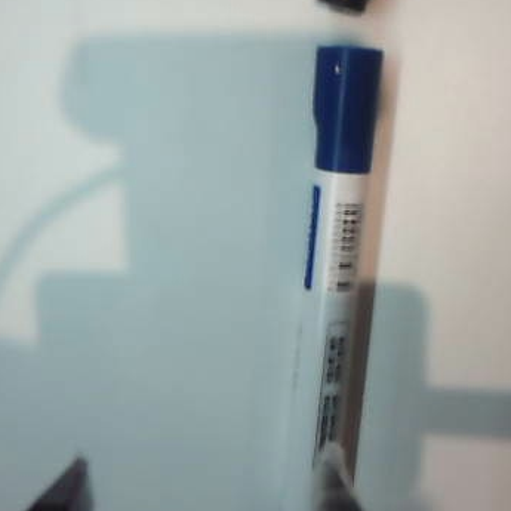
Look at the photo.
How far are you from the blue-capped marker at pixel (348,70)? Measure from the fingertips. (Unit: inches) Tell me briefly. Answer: Something like 4.1 in.
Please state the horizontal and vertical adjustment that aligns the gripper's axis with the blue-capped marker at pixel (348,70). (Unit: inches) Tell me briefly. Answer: You'd move 1.1 in right and 1.2 in up.
